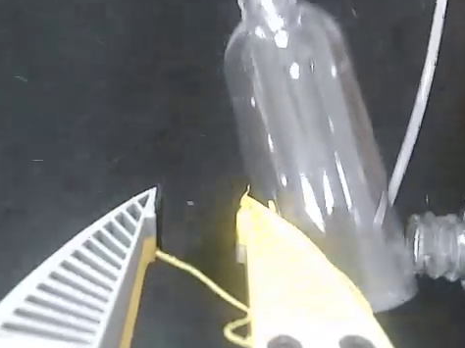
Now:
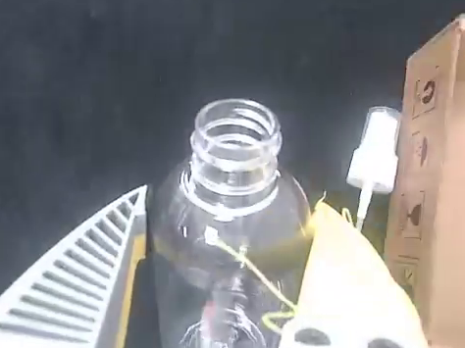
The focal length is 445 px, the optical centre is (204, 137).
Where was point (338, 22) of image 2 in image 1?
out of view
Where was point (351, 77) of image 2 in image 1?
out of view
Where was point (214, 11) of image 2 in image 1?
out of view
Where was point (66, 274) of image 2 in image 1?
on the gripper
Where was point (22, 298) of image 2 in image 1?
on the gripper
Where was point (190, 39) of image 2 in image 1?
out of view
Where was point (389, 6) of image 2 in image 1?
out of view
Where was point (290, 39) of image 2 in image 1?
out of view
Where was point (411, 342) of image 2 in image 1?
on the gripper
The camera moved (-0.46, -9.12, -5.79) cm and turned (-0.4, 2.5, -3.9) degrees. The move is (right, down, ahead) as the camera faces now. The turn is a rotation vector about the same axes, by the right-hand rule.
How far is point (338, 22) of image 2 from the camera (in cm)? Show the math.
In image 1: out of view, so can't triangulate
Estimated depth ≈ 26.3 cm
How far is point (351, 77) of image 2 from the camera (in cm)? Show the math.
In image 1: out of view, so can't triangulate
Estimated depth ≈ 25.5 cm
